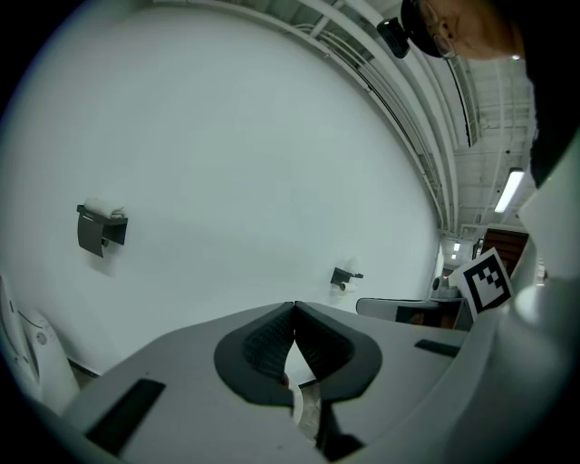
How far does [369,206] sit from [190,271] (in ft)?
3.368

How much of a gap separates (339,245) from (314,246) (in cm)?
17.0

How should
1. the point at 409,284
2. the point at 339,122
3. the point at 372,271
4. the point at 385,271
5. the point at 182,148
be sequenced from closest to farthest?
the point at 182,148, the point at 339,122, the point at 372,271, the point at 385,271, the point at 409,284

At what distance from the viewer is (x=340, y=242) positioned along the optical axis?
734mm

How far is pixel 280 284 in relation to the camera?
589 mm

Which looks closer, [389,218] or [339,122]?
[339,122]

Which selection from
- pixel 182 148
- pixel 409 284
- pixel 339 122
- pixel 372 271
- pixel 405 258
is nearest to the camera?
pixel 182 148

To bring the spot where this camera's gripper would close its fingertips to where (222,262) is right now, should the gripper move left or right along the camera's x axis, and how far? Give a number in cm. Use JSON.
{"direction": "left", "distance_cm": 26.4}

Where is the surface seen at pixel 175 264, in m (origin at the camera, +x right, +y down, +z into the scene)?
(-0.409, 0.111, 0.390)

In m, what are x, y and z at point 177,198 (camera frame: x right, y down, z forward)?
(-0.387, -0.114, 0.376)

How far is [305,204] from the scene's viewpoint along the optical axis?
0.608 m

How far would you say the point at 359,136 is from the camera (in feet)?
2.461

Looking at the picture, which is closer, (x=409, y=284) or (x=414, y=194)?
(x=414, y=194)

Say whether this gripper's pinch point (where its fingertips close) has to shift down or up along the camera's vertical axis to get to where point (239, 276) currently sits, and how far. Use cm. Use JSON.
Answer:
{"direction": "down", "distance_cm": 12.1}

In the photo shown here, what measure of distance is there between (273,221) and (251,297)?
33.4cm

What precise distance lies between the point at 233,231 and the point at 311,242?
353mm

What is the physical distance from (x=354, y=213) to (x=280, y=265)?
1.750 feet

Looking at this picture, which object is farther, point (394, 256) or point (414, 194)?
point (414, 194)

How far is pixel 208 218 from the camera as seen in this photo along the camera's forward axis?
0.435 metres

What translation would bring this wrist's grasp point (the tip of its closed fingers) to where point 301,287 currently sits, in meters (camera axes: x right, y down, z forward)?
(0.040, 0.219, 0.535)

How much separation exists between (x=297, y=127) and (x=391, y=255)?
4.067ft

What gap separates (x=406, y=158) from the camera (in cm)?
114.7

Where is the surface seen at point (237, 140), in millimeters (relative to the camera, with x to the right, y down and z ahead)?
(-206, -355, 444)

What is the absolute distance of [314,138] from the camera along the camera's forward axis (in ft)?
1.948

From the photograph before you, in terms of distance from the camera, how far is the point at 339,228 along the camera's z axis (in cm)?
72.0

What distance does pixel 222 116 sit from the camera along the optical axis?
40.1cm

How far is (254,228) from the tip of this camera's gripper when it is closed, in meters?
0.437
